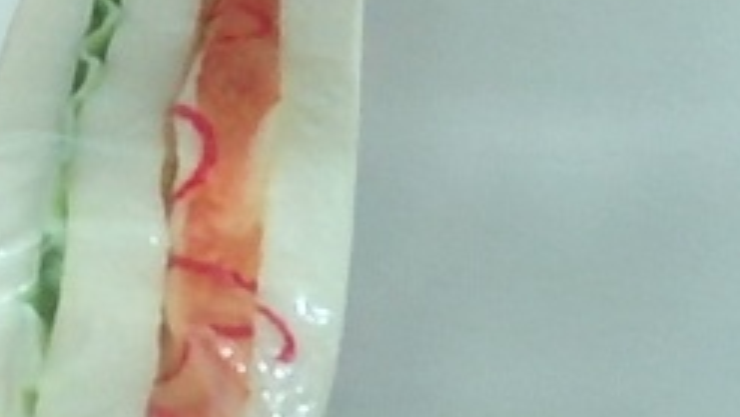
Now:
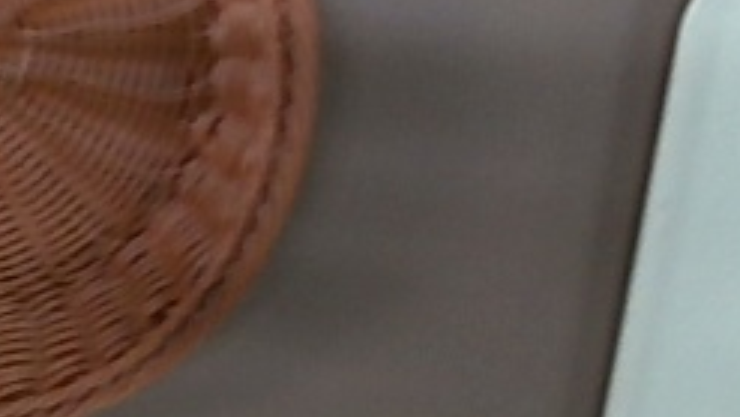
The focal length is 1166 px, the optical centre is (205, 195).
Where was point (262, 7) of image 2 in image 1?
out of view
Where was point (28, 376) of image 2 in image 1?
out of view
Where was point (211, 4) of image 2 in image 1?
out of view
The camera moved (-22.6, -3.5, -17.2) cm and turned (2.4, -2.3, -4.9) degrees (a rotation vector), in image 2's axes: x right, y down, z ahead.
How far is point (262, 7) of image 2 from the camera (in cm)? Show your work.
Match in image 1: out of view, so can't triangulate
Estimated depth ≈ 39.1 cm
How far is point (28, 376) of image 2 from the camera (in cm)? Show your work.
Match in image 1: out of view, so can't triangulate
Estimated depth ≈ 45.1 cm
